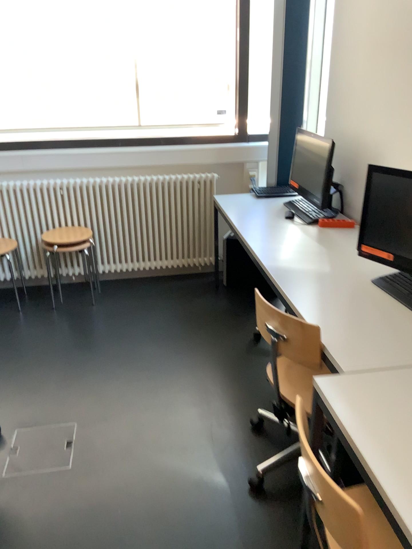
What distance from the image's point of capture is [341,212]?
9.23ft

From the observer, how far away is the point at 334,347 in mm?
1473

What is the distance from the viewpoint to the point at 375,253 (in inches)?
74.6

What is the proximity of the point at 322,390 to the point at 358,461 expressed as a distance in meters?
0.24

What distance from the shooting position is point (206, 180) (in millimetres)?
3525

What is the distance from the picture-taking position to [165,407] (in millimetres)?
2297

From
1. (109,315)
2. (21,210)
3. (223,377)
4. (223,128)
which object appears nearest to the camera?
(223,377)

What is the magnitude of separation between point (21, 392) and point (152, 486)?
97 cm

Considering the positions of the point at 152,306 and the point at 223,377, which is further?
the point at 152,306

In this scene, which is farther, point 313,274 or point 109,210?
point 109,210

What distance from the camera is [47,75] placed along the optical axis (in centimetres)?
332

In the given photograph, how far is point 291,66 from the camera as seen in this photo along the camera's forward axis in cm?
311

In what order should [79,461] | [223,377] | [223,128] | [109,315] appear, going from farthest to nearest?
[223,128], [109,315], [223,377], [79,461]

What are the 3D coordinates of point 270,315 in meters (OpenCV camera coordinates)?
(0.23, 0.17, 1.65)

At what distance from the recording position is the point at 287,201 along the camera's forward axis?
3029 millimetres

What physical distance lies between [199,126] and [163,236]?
907mm

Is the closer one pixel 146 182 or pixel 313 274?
pixel 313 274

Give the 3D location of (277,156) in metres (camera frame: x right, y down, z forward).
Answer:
(0.52, -0.81, 3.30)

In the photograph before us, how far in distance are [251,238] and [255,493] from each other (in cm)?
122

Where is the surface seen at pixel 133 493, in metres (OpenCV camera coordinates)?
(-0.29, 0.89, 1.82)

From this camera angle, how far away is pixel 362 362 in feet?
4.57

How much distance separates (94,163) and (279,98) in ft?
4.60

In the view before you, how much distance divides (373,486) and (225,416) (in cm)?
129
